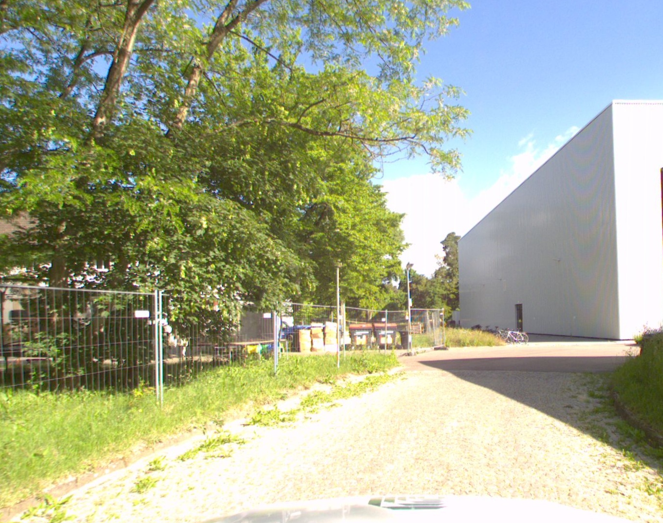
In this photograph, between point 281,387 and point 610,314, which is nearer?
point 281,387

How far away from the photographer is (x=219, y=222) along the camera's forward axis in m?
8.21

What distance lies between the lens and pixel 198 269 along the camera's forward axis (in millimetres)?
8221

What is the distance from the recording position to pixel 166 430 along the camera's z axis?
634cm

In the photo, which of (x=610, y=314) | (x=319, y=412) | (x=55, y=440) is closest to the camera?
(x=55, y=440)

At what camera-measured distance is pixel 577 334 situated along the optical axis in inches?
1243

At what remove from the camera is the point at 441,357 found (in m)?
18.3

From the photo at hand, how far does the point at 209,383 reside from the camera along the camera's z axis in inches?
339

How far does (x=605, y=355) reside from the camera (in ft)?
56.5

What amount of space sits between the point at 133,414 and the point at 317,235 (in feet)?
56.0

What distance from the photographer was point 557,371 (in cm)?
1223

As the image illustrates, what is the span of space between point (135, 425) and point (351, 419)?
2.94 m

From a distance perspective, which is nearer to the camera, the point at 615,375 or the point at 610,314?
the point at 615,375

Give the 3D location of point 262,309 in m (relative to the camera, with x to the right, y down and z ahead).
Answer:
(-1.27, 0.95, 9.42)

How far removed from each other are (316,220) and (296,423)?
19.3 metres

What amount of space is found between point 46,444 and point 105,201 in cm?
424

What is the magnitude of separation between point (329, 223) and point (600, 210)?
1792cm

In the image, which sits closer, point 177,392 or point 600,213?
point 177,392

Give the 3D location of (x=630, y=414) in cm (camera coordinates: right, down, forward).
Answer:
(438, 219, 615)

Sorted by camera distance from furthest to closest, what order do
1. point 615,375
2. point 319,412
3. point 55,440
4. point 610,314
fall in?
point 610,314, point 615,375, point 319,412, point 55,440

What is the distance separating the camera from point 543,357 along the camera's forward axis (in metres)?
16.9

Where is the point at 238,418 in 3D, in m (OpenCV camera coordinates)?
(-1.47, 2.55, 7.78)

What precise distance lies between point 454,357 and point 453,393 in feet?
30.6
